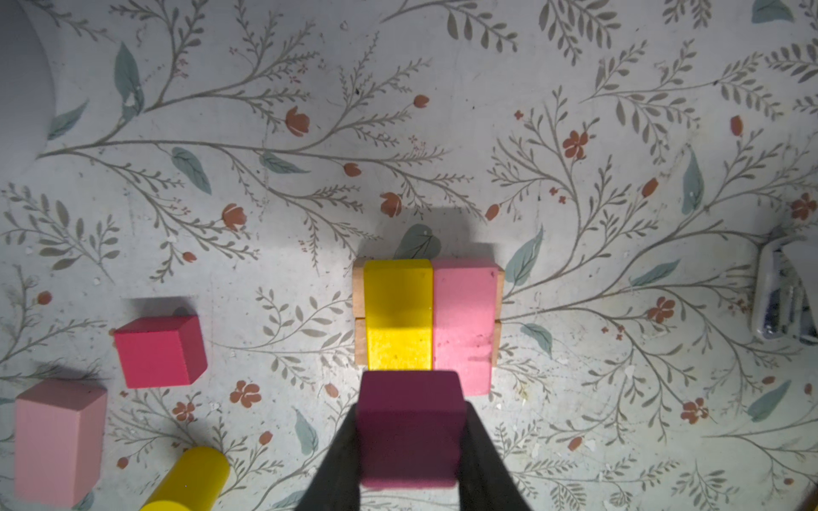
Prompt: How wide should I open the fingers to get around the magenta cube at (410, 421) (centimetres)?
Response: 2.9 centimetres or so.

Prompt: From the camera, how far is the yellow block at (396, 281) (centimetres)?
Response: Around 12.4 centimetres.

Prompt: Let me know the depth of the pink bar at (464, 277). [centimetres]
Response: The depth is 12.5 centimetres.

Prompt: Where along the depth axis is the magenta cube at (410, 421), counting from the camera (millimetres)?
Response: 79 millimetres.

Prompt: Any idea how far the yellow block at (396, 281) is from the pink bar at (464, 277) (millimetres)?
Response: Best guess: 30 millimetres.

